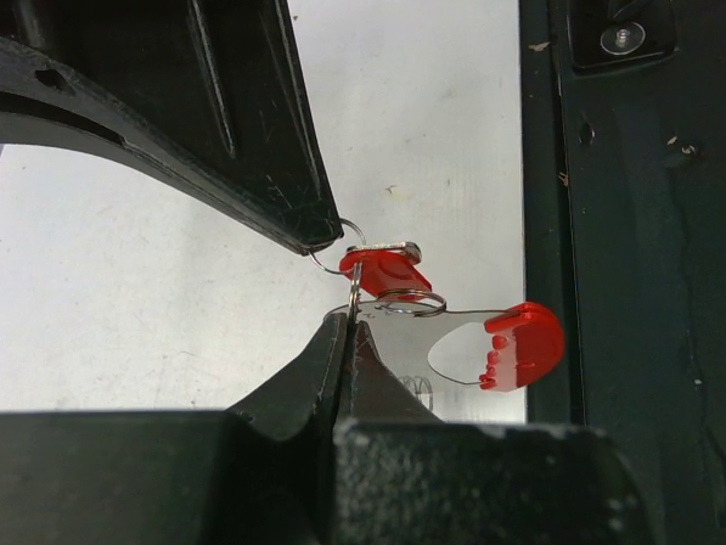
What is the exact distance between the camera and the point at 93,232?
53.5cm

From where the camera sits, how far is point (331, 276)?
39.6 cm

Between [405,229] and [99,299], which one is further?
[99,299]

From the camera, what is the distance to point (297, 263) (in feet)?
1.355

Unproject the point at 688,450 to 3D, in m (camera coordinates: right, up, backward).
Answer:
(0.185, -0.101, -0.267)

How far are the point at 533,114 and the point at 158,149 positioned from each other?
1.094 feet

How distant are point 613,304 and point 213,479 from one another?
324 millimetres

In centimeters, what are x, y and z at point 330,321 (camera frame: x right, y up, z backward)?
(-0.9, -1.4, -13.9)

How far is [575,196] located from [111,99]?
0.313 metres

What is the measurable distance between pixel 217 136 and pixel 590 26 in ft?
1.203

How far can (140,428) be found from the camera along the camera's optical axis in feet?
0.109

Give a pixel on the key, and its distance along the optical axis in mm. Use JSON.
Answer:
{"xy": [384, 270], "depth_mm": 156}

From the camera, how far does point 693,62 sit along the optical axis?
338 millimetres

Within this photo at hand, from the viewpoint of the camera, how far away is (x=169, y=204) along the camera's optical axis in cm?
50.1

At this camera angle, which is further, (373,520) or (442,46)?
(442,46)

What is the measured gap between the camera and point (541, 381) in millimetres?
312

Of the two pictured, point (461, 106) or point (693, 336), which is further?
point (461, 106)

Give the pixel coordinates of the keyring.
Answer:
[502,348]

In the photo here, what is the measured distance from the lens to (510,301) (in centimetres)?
33.5
